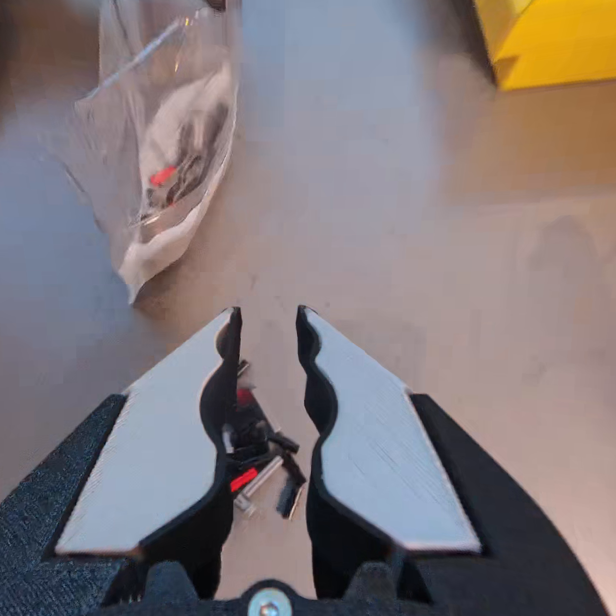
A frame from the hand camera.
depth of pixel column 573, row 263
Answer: That's 0.230 metres.
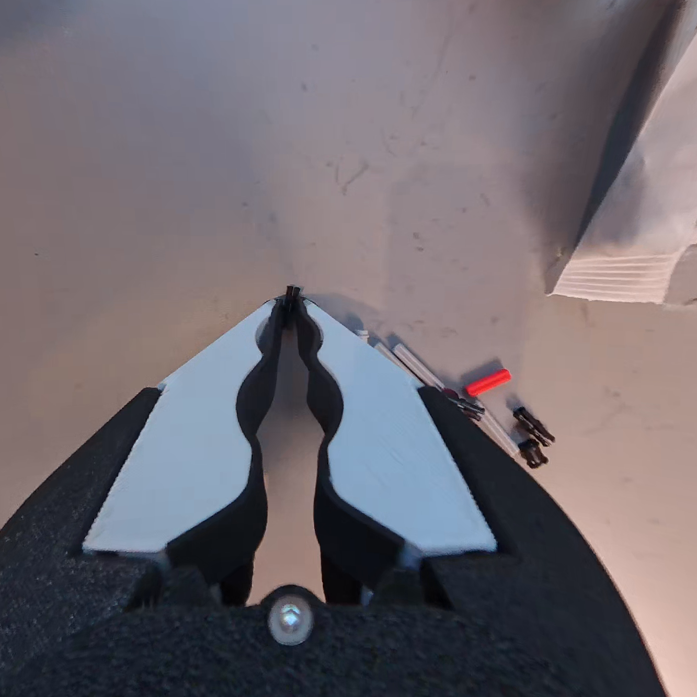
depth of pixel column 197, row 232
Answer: That's 0.152 metres.
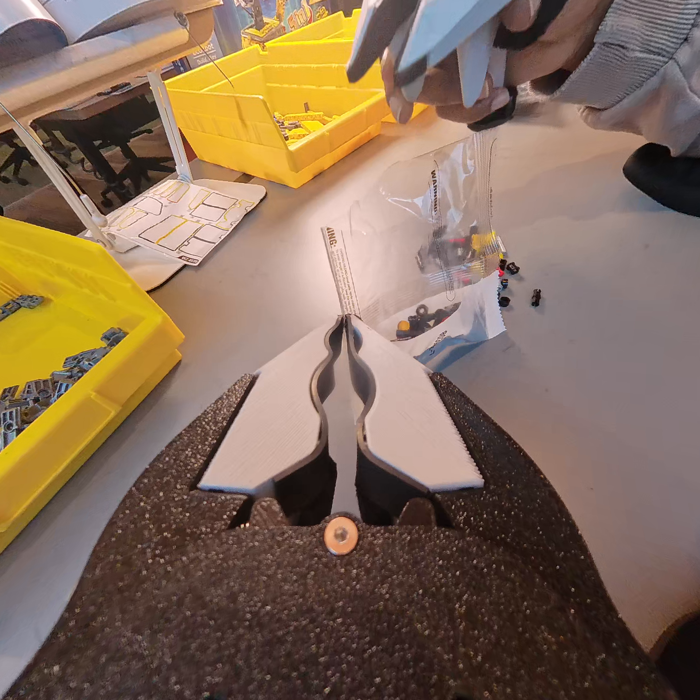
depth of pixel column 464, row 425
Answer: That's 0.079 metres.
